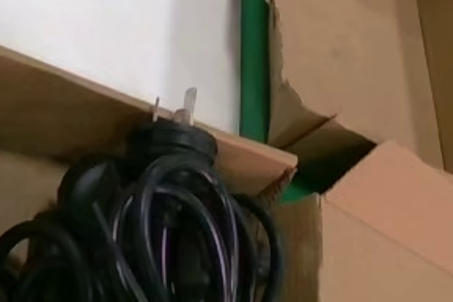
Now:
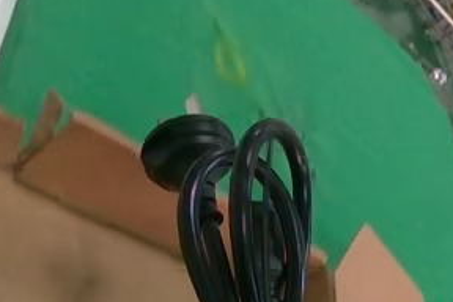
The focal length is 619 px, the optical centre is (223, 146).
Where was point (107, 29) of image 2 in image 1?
out of view
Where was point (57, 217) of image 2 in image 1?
out of view
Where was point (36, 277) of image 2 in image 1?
out of view
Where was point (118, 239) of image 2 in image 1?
out of view
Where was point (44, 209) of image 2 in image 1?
out of view
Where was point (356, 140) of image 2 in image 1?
out of view
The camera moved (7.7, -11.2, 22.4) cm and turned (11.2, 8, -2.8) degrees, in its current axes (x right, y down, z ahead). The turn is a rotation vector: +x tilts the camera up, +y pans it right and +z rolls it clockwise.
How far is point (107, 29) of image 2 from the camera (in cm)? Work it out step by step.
Same point in image 1: out of view, so can't triangulate
Estimated depth ≈ 41.1 cm
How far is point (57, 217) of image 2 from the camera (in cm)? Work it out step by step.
Same point in image 1: out of view, so can't triangulate
Estimated depth ≈ 30.1 cm
